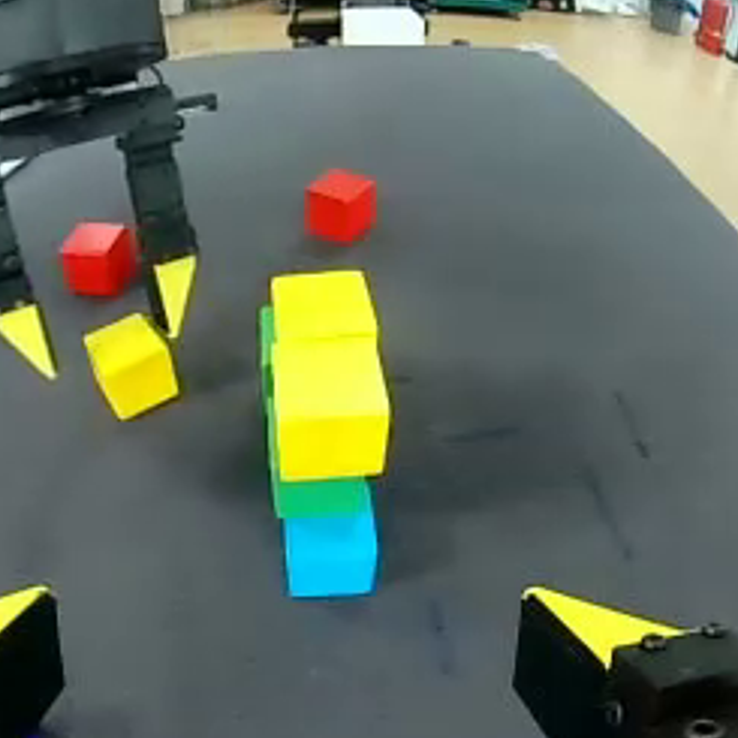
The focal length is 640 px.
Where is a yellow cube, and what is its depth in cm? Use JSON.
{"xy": [128, 353], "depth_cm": 26.8}
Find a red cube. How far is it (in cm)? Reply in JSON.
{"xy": [341, 203], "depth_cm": 35.5}
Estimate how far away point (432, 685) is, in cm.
19.5
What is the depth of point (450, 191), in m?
0.407
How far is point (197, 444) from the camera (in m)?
0.270
